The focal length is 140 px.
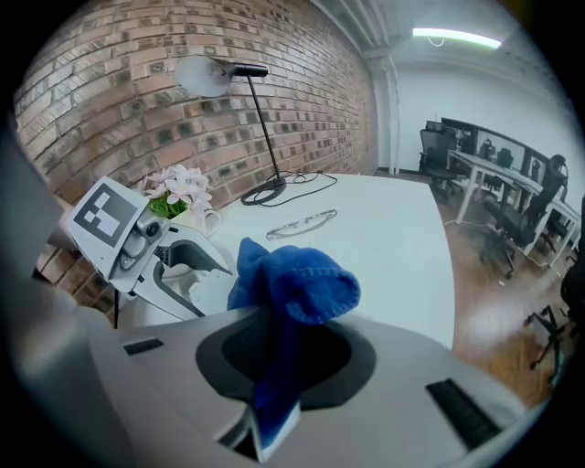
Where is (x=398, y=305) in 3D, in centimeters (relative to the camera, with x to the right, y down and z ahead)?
(11.6, 8.0, 11.6)

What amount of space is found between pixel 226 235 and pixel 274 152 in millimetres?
478

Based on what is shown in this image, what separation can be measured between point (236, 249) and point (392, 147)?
11.646 ft

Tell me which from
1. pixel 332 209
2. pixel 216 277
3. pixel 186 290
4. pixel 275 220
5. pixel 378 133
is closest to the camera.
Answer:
pixel 216 277

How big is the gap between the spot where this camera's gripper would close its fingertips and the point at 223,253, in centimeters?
19.2

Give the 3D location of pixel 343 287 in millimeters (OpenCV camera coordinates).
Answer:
(27, 29, 66)

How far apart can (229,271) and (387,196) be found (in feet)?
1.257

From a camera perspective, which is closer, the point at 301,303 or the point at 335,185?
the point at 301,303

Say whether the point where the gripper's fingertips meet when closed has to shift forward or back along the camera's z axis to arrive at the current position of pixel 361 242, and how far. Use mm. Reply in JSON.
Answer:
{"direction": "forward", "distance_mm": 98}

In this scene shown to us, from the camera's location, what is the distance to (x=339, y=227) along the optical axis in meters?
0.247

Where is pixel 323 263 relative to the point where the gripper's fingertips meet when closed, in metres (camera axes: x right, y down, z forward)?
(0.025, -0.036, -0.033)

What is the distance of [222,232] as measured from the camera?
0.319 metres

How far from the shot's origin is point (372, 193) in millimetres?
335

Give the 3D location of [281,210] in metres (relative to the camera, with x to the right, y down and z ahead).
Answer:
(-0.023, -0.055, 0.348)

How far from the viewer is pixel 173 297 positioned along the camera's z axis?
11.1 centimetres

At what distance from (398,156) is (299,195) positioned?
3341 mm

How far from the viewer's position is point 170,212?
270 mm

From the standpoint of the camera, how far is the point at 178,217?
27.4 cm

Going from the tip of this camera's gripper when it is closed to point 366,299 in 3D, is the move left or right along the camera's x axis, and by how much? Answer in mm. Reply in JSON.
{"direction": "right", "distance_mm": 91}

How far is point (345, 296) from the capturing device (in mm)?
64

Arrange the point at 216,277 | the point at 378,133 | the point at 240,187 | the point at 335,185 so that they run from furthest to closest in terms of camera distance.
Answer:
the point at 378,133 → the point at 240,187 → the point at 335,185 → the point at 216,277

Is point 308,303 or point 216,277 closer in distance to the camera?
point 308,303

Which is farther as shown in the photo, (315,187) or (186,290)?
(315,187)

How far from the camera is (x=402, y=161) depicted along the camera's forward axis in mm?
2310

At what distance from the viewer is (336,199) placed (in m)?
0.341

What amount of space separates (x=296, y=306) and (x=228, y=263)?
194 millimetres

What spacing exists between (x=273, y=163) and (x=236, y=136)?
0.175 metres
